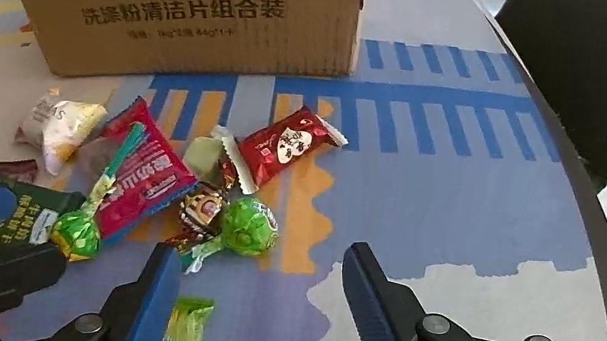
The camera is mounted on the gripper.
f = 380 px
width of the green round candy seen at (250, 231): 2.4 cm
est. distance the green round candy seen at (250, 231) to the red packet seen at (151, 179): 6.0 cm
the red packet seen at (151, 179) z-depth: 18.3 cm
